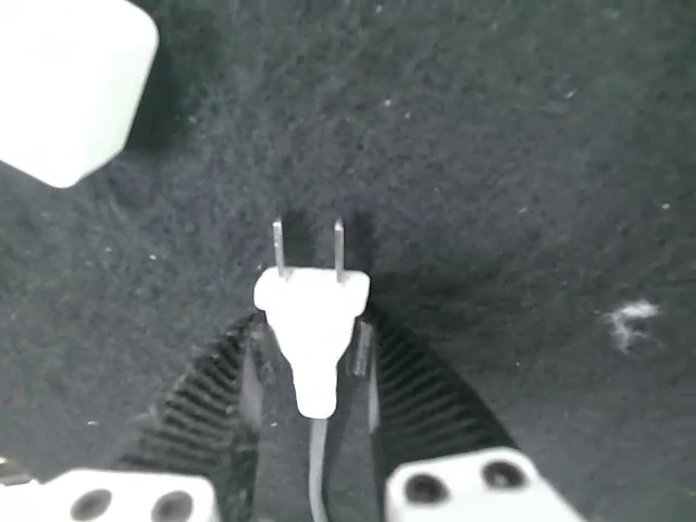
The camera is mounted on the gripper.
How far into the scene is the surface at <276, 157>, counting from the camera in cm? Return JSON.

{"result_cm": 10}

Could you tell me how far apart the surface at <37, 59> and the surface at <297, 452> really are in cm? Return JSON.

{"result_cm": 12}

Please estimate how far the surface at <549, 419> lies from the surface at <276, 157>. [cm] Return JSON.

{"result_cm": 10}

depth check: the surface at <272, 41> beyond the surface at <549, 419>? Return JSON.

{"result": false}

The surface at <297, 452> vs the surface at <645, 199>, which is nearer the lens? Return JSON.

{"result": "surface at <645, 199>"}

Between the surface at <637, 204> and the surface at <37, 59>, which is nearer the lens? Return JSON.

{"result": "surface at <37, 59>"}

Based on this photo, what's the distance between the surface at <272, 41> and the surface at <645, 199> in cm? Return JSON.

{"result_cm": 8}

